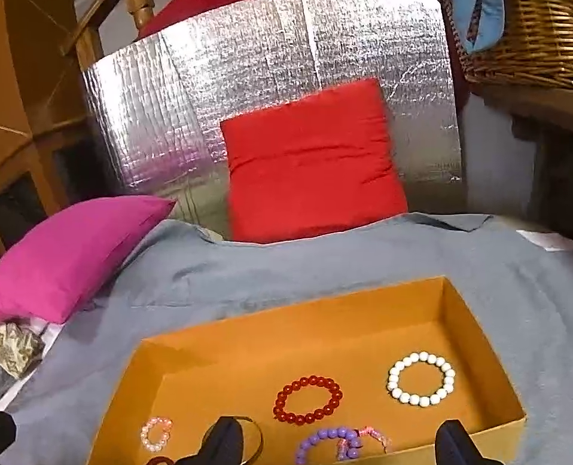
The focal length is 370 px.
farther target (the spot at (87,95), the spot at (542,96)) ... the spot at (87,95)
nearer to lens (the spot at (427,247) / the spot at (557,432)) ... the spot at (557,432)
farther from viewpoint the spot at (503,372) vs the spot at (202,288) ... the spot at (202,288)
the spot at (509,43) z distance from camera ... 48cm
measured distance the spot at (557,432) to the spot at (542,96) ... 54cm
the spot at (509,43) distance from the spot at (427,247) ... 39cm
